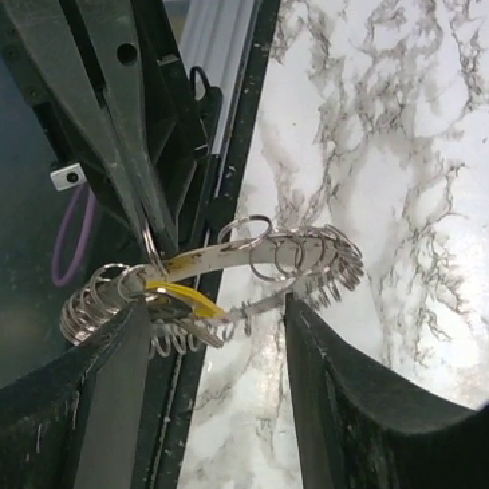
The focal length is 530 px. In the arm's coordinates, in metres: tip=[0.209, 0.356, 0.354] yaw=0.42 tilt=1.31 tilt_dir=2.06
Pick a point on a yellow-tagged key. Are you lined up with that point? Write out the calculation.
Yellow-tagged key: pixel (189, 296)
Spot straight below the gripper: (336, 424)
Offset right in the picture ≈ -0.022 m
Offset up in the picture ≈ 0.019 m
Picture right, in the arm's axes = (cos(yaw), sin(yaw)) = (cos(0.42), sin(0.42)) = (0.913, 0.408)
Picture up, in the arm's axes = (-sin(yaw), cos(yaw)) = (-0.408, 0.913)
Move = offset right × picture right + offset up × picture up = -0.022 × (0.913, 0.408) + 0.019 × (-0.408, 0.913) = (-0.028, 0.008) m
Goal = tip + move = (0.209, 0.356) + (-0.028, 0.008) = (0.181, 0.364) m
Length of the move = √((-0.028)² + 0.008²) = 0.029 m
Lined up (within 0.02 m)? 0.029 ≥ 0.02, so no
